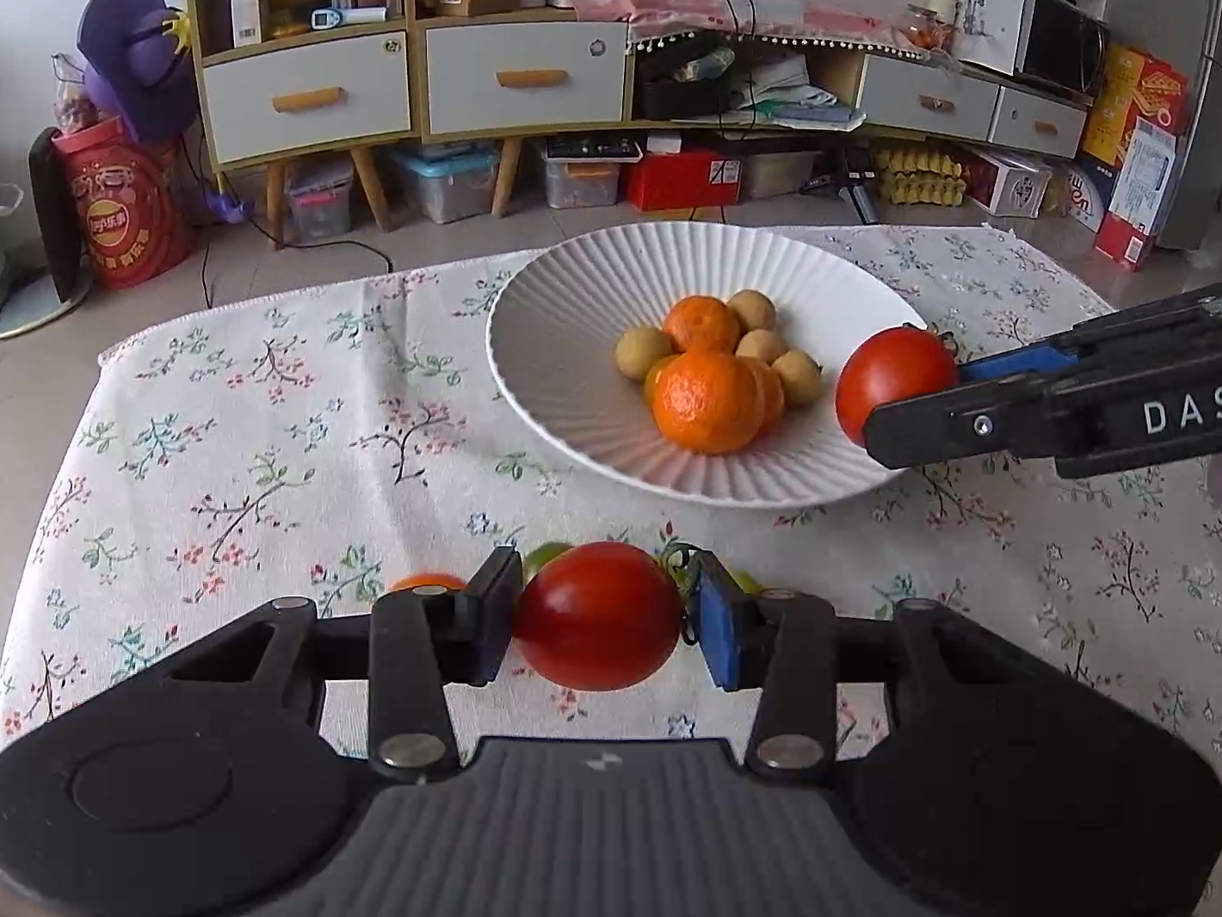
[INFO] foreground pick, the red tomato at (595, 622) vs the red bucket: The red tomato
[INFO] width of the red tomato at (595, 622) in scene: 3.6 centimetres
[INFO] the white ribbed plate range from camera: 30.2 centimetres
